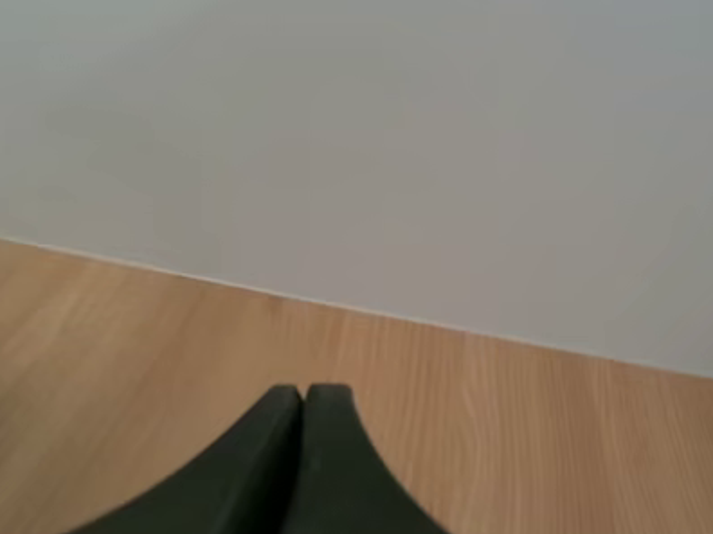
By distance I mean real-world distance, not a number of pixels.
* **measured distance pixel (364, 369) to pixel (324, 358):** 2.6cm.
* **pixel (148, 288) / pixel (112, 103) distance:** 12.3cm.
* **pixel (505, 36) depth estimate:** 36.1cm.
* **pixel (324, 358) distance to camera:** 43.4cm.
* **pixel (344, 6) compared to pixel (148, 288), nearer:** Pixel (344, 6).
